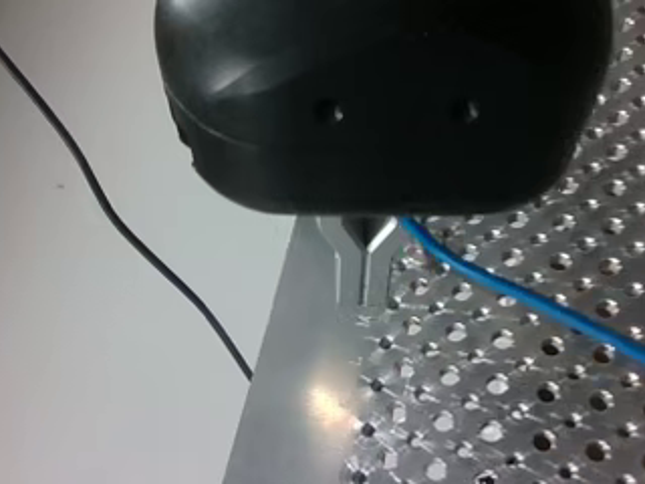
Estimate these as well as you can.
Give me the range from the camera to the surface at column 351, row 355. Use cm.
Around 28 cm.
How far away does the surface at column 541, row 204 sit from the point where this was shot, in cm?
Around 29 cm.
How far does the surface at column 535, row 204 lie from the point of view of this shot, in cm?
Around 29 cm.
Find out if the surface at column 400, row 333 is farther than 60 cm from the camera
No.
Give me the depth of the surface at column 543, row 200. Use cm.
Around 29 cm.
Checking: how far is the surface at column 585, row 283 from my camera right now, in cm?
Around 27 cm.
